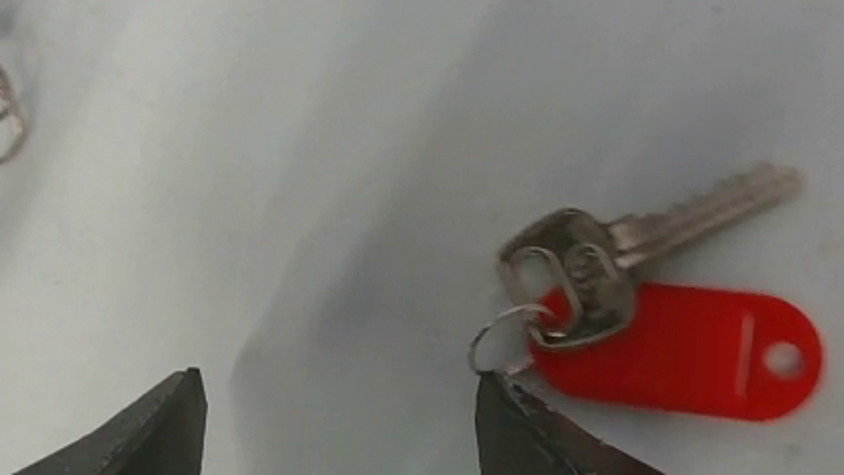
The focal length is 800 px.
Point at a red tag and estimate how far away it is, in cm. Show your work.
Location: (706, 351)
Edges: (670, 411), (685, 287)
Span in pixels = sqrt((685 - 670)^2 + (411 - 287)^2) = 125 px
Real span: about 2.2 cm
Depth = focal length * real span / span in pixels = 800 * 2.2 / 125 = 14.1 cm
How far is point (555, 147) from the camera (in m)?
0.148
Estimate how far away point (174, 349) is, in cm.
17.4
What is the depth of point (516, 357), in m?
0.152
